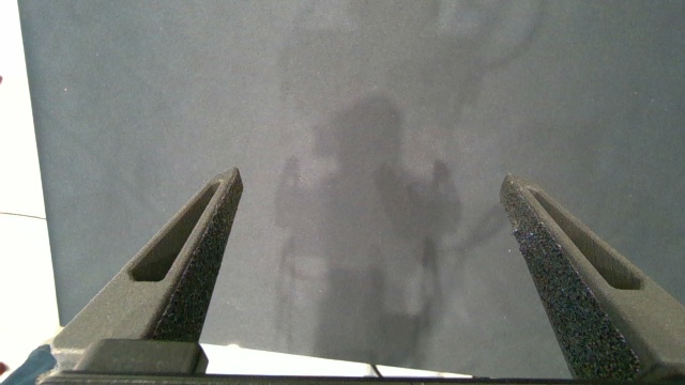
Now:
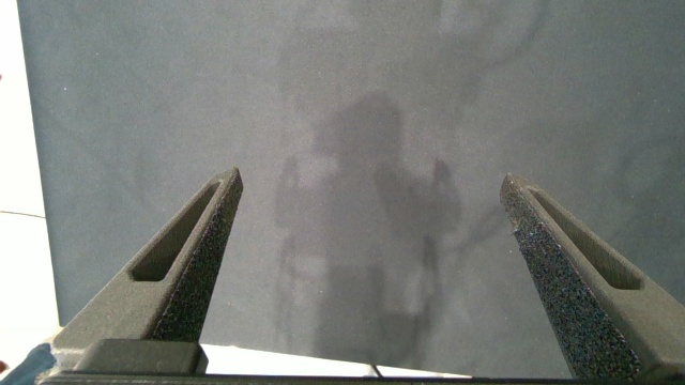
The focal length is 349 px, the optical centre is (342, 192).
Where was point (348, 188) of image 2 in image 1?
[347, 188]
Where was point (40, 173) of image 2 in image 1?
[40, 174]
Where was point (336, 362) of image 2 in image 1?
[336, 361]
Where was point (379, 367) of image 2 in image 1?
[379, 367]
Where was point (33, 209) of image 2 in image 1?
[33, 210]
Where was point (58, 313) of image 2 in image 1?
[58, 314]
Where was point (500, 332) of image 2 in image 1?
[499, 331]
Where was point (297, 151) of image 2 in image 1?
[296, 151]
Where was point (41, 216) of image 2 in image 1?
[40, 217]
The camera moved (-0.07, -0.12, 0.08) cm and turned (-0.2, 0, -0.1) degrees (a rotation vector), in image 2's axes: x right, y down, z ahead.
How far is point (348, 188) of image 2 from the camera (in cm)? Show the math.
In image 1: (347, 188)
Lens distortion: small
Without the rotation = (347, 188) rotated by (0.2, 0, 0.1) degrees = (347, 187)
Shift in x = 347 - 348 = -1 px, too small to triangulate
Depth ≈ 25.0 cm
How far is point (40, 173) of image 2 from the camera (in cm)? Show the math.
In image 1: (40, 174)
Lens distortion: small
Without the rotation = (40, 174) rotated by (0.2, 0, 0.1) degrees = (40, 172)
Shift in y = 172 - 173 = -1 px, too small to triangulate
Depth ≈ 26.2 cm
